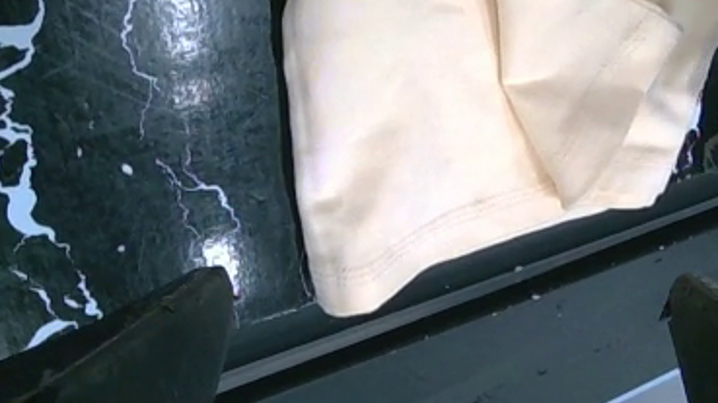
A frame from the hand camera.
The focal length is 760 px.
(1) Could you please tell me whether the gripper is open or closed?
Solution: The gripper is open.
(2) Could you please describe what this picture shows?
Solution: A cream-coloured piece of fabric, partly folded over, lies on a glossy black surface with white marble-like veins, with two dark gripper fingers visible at the lower edges.
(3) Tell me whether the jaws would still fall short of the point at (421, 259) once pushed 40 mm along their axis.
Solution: Yes.
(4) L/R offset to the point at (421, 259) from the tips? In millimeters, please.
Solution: 15 mm to the left.
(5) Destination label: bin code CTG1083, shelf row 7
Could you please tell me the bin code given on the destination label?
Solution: The bin code is CTG1083.
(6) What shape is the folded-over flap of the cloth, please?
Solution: The folded-over flap is roughly triangular, narrowing to a point at the bottom.
